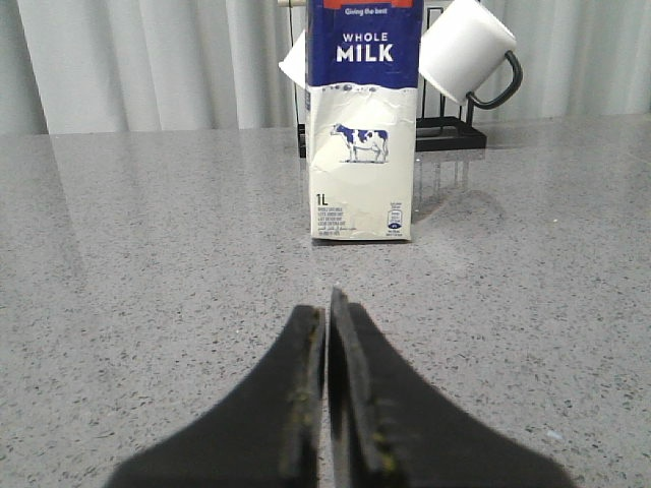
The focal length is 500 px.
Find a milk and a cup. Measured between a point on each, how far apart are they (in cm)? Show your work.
Milk: at (362, 43), depth ≈ 31.2 cm
Cup: at (464, 46), depth ≈ 52.6 cm
Gap across the image ≈ 14.2 cm
Depth gap = 52.6 - 31.2 = 21.4 cm
Distance = sqrt(gap across the image^2 + depth gap^2) = sqrt(14.2^2 + 21.4^2) = 25.7 cm
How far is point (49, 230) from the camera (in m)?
0.414
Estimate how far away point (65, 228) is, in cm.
41.7
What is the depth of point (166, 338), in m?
0.266
